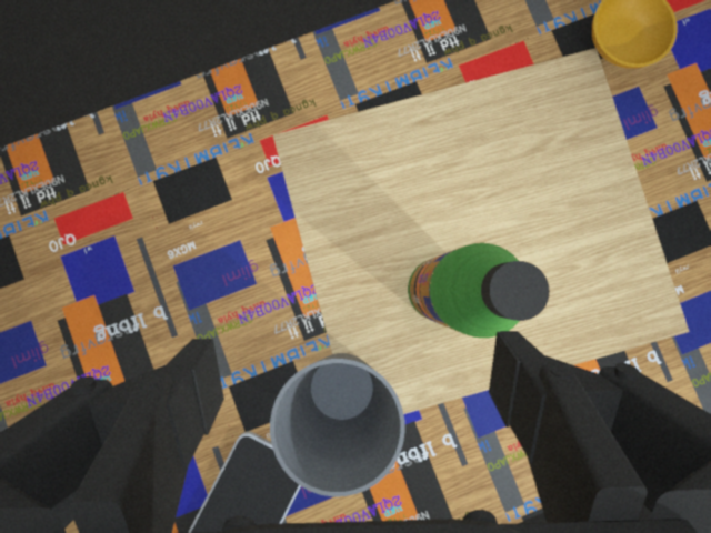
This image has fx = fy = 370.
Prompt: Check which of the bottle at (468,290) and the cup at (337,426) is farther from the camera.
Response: the cup

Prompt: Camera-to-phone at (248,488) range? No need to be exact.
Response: 34 centimetres

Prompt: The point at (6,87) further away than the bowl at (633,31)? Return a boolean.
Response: true

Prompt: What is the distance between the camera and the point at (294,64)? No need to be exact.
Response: 37 centimetres

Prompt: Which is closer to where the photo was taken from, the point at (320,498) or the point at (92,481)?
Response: the point at (92,481)

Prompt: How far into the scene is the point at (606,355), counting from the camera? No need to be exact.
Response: 36 centimetres

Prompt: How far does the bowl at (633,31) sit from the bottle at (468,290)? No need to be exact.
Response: 36 centimetres

